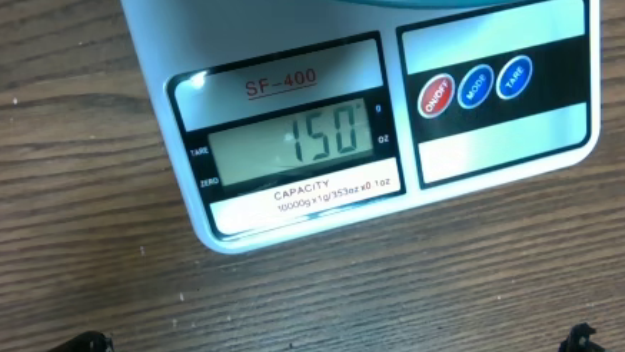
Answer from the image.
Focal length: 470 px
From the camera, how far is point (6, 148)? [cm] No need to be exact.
16
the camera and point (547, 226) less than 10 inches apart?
yes
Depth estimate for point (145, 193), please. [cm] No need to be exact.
17
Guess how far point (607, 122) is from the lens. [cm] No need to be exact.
18
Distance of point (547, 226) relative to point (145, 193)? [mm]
160
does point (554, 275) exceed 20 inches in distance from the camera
no
